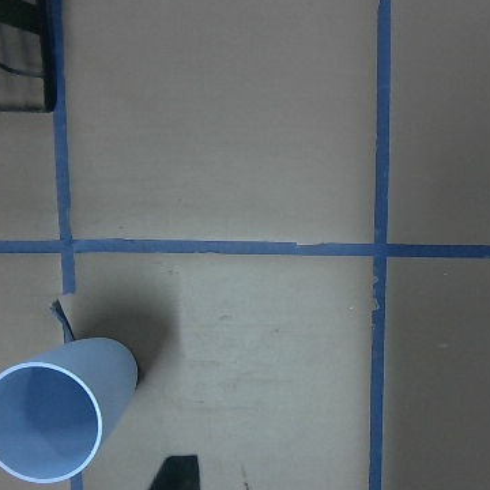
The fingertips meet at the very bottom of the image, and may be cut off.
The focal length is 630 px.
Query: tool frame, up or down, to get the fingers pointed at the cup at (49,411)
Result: down
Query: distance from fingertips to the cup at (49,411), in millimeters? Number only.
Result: 378
